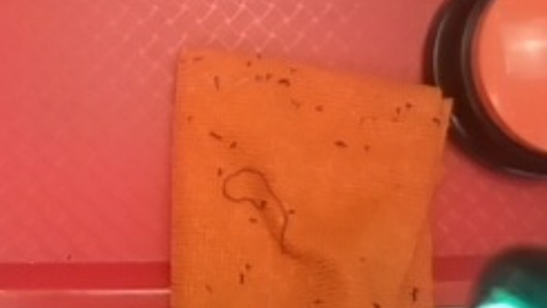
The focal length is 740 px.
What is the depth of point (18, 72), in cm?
29.5
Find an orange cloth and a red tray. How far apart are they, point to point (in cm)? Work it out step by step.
Orange cloth: at (302, 197), depth ≈ 27.3 cm
Red tray: at (72, 48), depth ≈ 29.6 cm
Difference across the image ≈ 10.6 cm
Depth difference = 29.6 - 27.3 = 2.3 cm
Distance = sqrt(difference across the image^2 + depth difference^2) = sqrt(10.6^2 + 2.3^2) = 10.8 cm
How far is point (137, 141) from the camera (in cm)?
29.3
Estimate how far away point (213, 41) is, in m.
0.297
